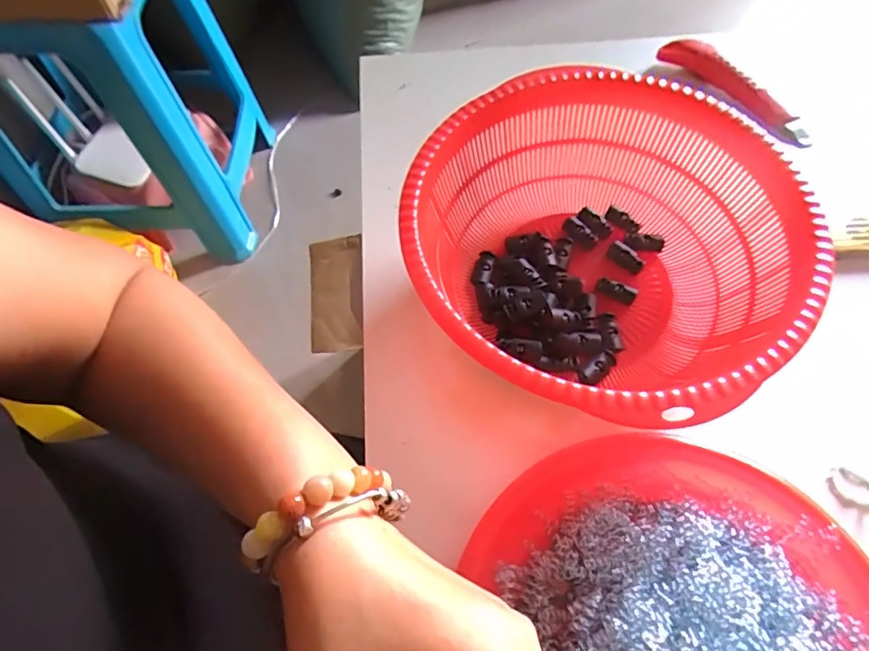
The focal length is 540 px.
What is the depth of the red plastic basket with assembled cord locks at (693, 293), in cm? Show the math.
Edge pixels: (399, 247), (833, 247)
Actual size ≈ 27.9 cm
Apparent size = 833 - 399 = 434 px
Distance from the camera = focal length · actual size / apparent size = 540 · 27.9 / 434 = 34.7 cm
